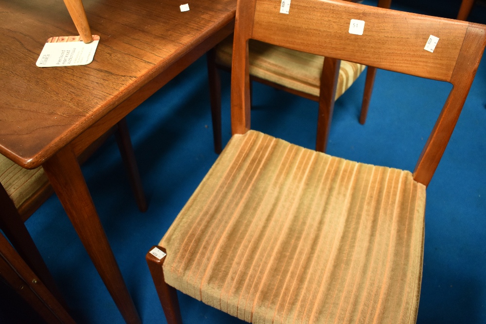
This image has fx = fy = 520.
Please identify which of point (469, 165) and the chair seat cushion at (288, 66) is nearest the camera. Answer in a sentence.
Looking at point (469, 165) and the chair seat cushion at (288, 66), what sits nearer the lens is the chair seat cushion at (288, 66).

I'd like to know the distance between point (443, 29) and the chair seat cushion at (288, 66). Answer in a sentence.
The straight-line distance between point (443, 29) and the chair seat cushion at (288, 66) is 0.54 meters.

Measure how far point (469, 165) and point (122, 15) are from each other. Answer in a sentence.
The vector from point (469, 165) to point (122, 15) has a length of 1.34 meters.

